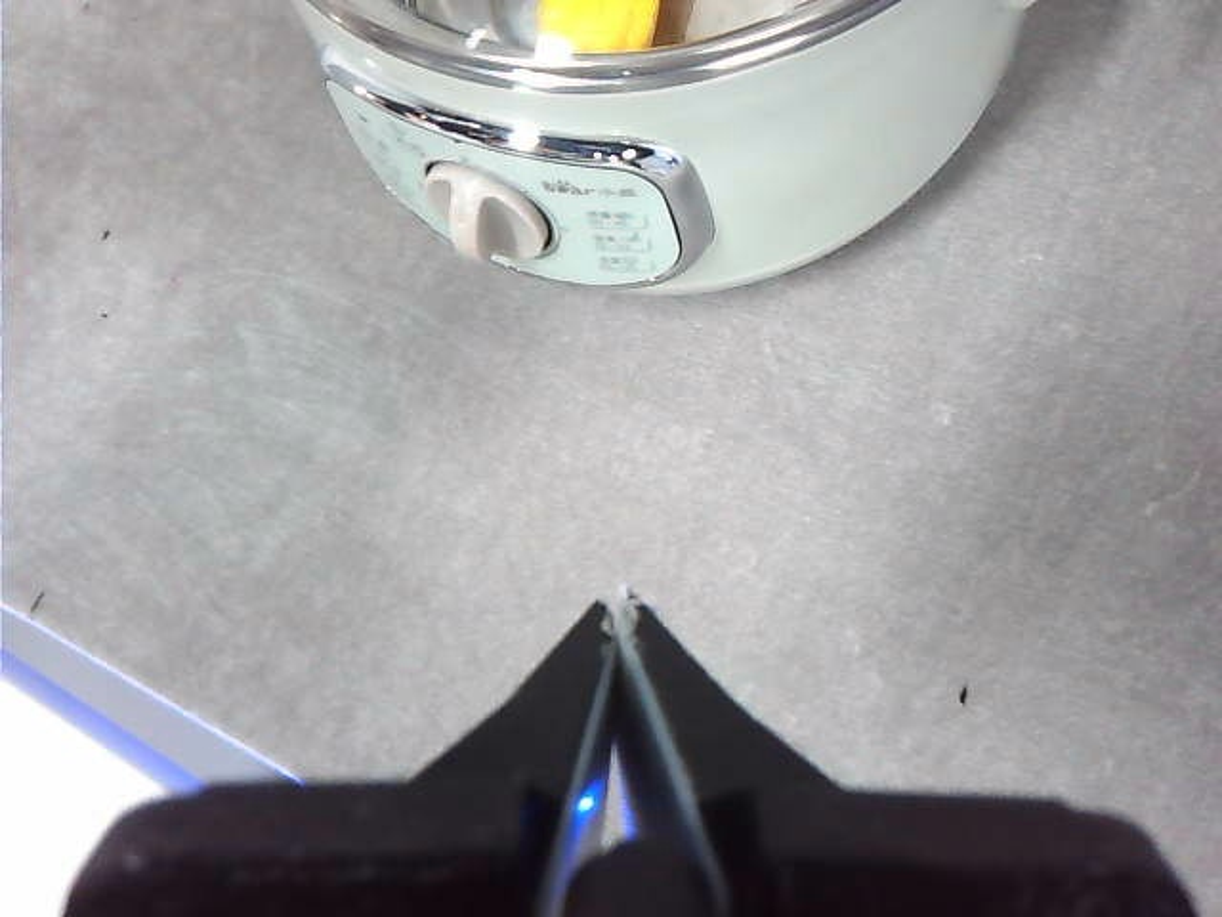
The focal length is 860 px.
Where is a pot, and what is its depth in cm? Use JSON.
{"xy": [841, 134], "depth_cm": 23.7}
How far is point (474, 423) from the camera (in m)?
0.335
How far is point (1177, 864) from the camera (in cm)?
26.4
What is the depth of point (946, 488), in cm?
30.2
